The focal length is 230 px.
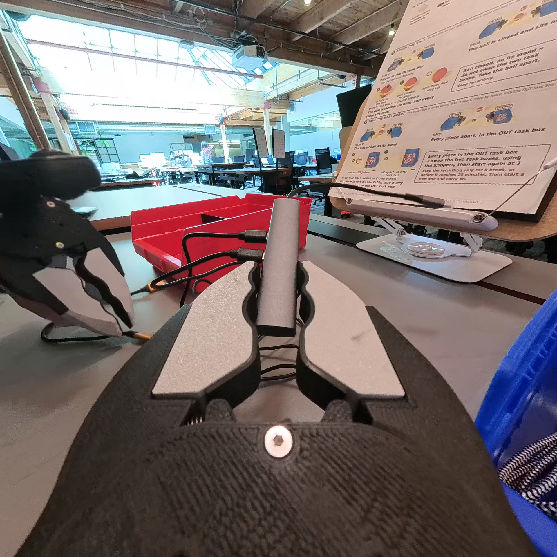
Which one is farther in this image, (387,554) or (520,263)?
(520,263)

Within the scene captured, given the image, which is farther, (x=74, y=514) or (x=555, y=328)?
(x=555, y=328)

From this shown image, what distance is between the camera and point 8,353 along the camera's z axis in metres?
0.255

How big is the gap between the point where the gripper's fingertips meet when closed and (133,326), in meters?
0.242

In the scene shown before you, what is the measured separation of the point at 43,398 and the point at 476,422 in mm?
309

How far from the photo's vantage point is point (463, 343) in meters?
0.241

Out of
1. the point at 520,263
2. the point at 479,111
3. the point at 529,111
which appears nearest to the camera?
the point at 529,111

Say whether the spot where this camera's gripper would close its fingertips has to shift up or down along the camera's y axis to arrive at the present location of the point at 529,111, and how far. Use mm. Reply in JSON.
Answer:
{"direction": "up", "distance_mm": 186}

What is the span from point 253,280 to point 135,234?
1.380ft

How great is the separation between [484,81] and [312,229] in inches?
15.84

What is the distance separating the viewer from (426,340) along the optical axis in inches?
9.69

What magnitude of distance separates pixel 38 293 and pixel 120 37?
685.2 cm

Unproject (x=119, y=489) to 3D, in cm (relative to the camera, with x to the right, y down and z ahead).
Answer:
(-2.9, 3.9, 4.3)

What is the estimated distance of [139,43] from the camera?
4.628 meters

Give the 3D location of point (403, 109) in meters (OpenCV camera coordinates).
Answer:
(0.204, -0.277, 0.382)

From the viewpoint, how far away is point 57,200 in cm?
23.0

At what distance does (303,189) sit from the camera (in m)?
0.278

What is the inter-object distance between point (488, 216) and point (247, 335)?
335mm

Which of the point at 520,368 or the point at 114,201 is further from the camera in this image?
the point at 114,201

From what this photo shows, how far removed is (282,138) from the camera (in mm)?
3079

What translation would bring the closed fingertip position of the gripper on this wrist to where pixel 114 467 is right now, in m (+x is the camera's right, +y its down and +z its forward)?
(-0.035, 0.048, -0.095)

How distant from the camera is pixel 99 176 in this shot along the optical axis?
0.627 feet

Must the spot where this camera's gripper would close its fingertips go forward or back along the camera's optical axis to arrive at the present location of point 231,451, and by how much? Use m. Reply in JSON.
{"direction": "back", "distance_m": 0.096}

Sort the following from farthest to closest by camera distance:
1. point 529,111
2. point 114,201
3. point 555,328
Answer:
point 114,201, point 529,111, point 555,328

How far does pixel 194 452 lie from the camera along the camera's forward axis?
48 mm

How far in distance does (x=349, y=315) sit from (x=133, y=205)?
1.056 meters

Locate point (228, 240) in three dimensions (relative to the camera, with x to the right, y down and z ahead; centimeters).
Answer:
(-7.6, -5.7, 35.4)
